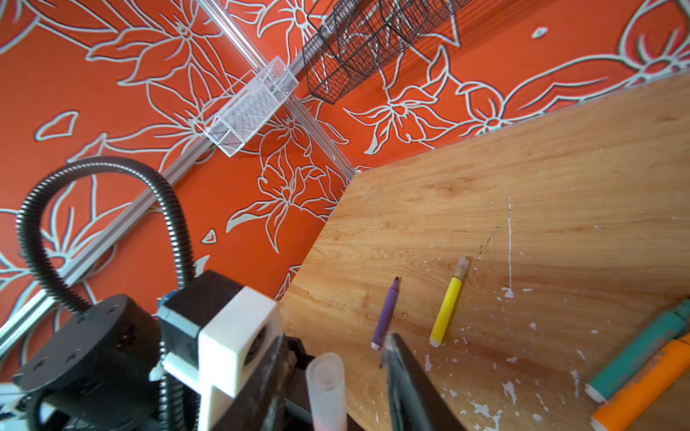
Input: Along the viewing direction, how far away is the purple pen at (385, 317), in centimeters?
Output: Roughly 41.4 centimeters.
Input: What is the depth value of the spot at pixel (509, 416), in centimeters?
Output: Maybe 24.9 centimeters.
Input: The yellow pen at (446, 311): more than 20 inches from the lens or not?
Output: No
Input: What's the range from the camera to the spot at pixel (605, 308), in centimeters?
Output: 25.1 centimeters from the camera.
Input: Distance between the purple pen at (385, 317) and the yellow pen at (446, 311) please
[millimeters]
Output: About 106 millimeters, straight-line.
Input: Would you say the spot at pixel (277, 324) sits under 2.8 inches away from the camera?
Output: No
